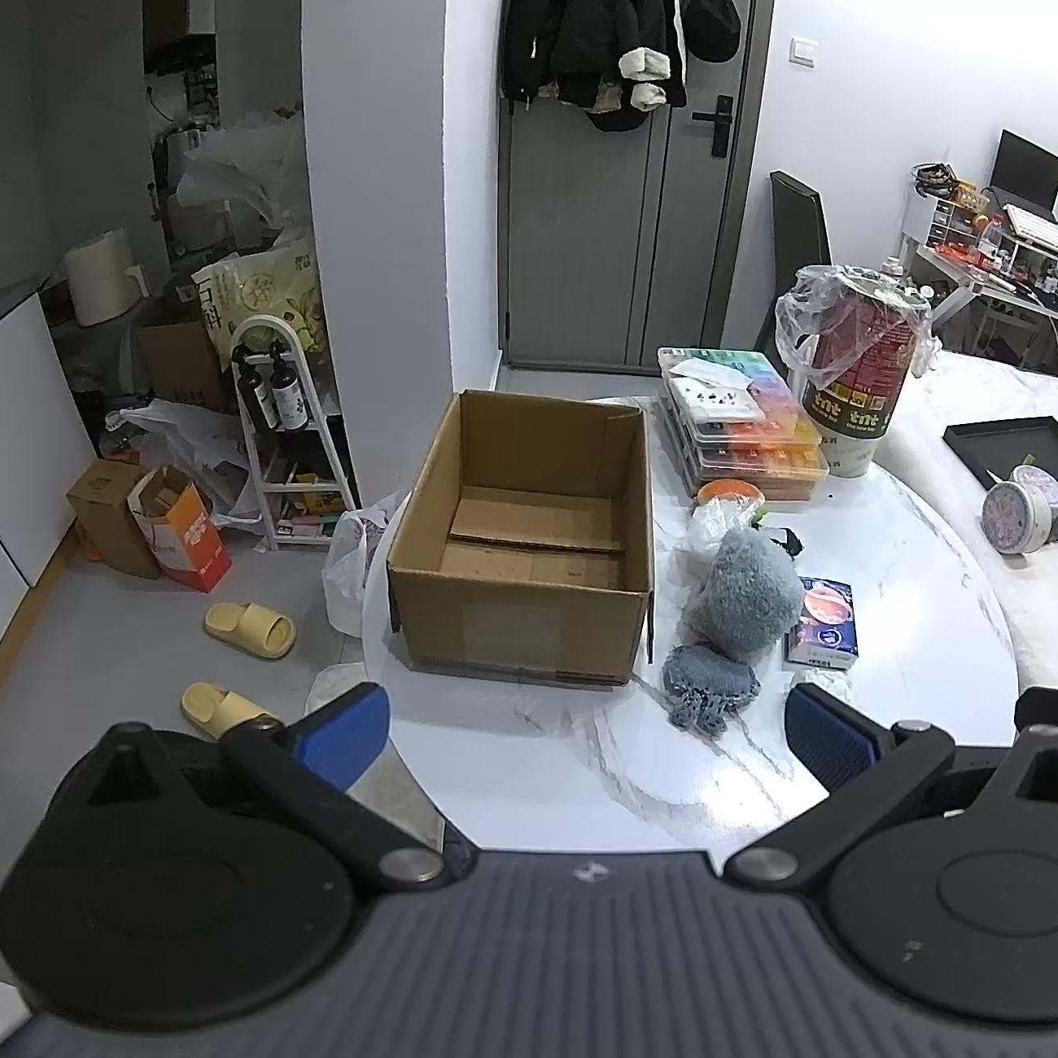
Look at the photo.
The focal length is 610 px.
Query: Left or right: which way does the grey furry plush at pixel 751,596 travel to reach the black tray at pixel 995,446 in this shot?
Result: right
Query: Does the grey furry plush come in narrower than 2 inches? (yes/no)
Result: no
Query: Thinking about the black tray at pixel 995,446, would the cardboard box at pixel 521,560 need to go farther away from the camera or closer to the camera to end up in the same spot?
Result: farther
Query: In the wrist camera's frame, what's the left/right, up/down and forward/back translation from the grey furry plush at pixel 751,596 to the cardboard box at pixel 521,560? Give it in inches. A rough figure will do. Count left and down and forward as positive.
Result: 6, -1, 4
